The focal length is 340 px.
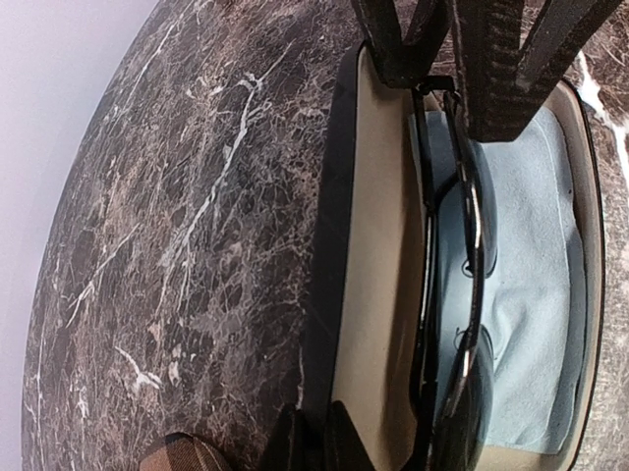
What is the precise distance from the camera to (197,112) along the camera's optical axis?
267 millimetres

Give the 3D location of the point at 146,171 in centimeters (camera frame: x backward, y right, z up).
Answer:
(-28.3, -14.7, 6.0)

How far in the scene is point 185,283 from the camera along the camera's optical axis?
214 millimetres

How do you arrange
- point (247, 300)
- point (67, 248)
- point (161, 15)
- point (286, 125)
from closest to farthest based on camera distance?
point (247, 300) < point (286, 125) < point (67, 248) < point (161, 15)

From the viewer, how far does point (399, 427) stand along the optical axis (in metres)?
0.101

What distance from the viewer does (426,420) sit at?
0.332 feet

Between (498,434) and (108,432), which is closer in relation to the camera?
(498,434)

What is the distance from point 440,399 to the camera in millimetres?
101

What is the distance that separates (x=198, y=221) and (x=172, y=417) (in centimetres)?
13.6

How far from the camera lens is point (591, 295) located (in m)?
0.083

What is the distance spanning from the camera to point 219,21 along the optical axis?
0.311 m

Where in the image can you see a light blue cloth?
[536,294]

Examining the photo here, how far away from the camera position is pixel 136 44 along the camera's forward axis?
449mm

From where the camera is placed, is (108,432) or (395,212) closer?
(395,212)

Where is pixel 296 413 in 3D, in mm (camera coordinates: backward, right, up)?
(-81, -3, -47)

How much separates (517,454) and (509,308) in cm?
5.5

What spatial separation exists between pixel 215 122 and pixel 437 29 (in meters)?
0.195

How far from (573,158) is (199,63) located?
1.067 ft
